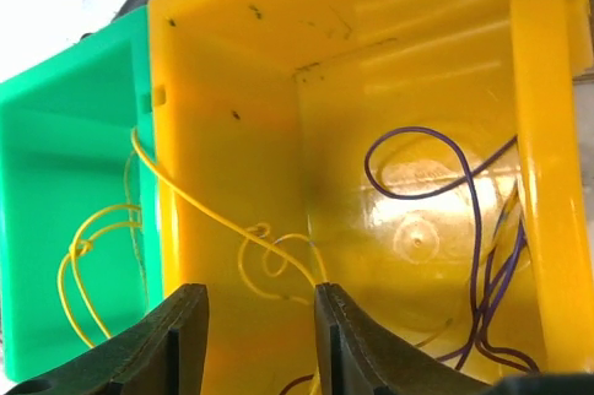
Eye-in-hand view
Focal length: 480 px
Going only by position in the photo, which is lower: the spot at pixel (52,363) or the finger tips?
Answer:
In the photo, the spot at pixel (52,363) appears lower than the finger tips.
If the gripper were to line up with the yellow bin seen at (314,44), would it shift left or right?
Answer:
Right, that's it.
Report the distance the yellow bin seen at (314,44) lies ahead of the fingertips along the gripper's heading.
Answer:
Still 9.6 centimeters.
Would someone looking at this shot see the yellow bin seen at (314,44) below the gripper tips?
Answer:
No.
